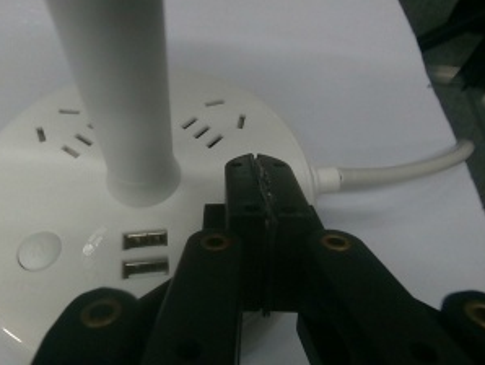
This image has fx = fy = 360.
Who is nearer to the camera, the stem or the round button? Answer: the stem
